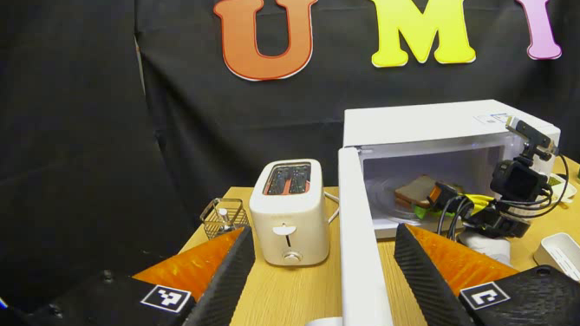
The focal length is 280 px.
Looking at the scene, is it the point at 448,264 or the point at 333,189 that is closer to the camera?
the point at 448,264

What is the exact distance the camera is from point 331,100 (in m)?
0.768

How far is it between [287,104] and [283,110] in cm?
2.2

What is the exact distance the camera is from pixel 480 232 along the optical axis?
0.317 meters

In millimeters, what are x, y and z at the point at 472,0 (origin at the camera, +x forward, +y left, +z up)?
(597, -581, 574)

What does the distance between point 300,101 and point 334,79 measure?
123 millimetres

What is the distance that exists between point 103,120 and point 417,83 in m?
0.927

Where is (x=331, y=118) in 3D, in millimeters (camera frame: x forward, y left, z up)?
(786, -120, 146)

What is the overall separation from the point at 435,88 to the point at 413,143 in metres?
0.482

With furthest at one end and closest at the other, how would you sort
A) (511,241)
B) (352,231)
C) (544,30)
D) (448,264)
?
(544,30), (511,241), (352,231), (448,264)

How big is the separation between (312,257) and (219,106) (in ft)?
1.806

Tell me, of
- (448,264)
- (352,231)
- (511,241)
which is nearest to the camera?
(448,264)

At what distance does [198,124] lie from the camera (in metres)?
0.821

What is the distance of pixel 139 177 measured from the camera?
772 millimetres

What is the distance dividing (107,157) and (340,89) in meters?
0.713

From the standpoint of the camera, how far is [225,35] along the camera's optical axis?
71.2 cm

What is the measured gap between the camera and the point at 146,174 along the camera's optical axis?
2.613ft

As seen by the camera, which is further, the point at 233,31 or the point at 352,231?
the point at 233,31

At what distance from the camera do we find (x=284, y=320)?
36.9cm

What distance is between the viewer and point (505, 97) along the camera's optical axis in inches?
27.25

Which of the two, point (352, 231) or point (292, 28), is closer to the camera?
point (352, 231)

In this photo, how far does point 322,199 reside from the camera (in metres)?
0.460

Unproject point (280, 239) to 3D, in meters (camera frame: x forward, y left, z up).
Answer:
(0.452, 0.019, -0.147)
